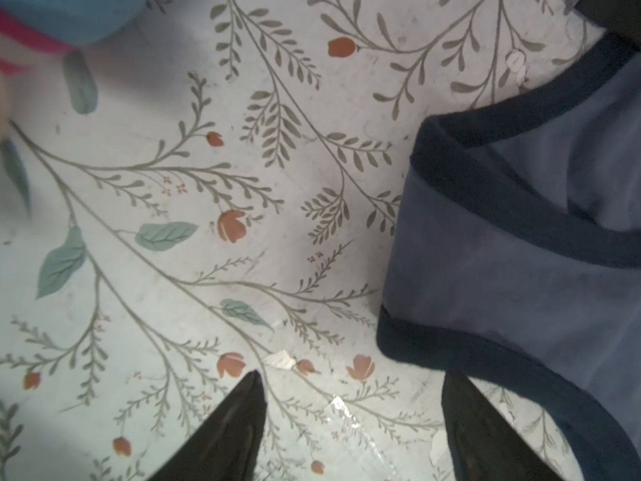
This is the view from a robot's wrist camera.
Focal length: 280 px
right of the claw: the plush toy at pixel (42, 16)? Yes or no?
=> no
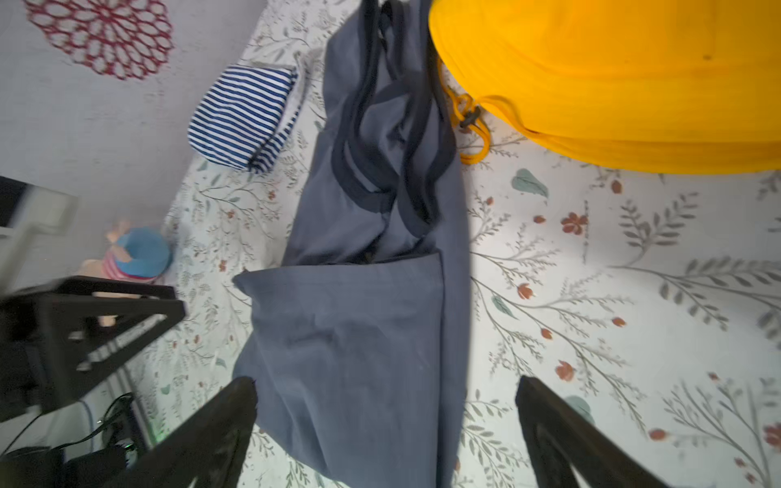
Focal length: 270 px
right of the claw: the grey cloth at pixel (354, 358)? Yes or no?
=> no
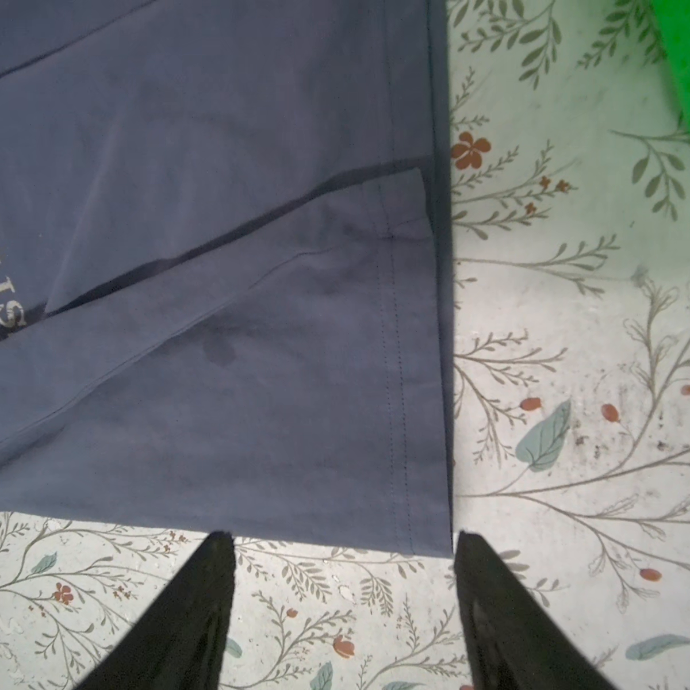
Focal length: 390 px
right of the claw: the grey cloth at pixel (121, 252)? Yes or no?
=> no
